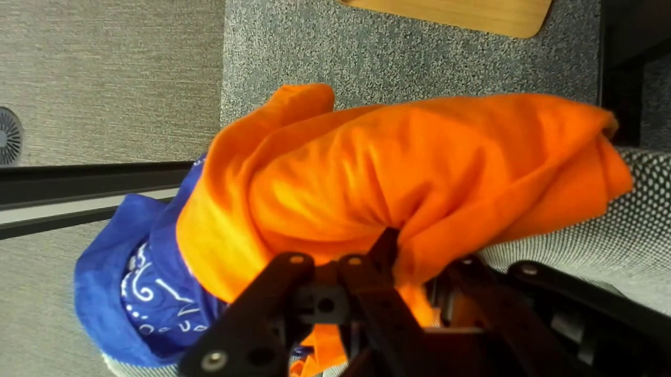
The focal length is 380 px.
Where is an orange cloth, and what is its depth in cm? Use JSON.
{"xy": [445, 151], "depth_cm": 13.6}
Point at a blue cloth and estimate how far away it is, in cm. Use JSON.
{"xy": [157, 294], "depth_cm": 18.3}
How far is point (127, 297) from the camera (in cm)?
19.2
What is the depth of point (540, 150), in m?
0.131
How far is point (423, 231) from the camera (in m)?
0.135
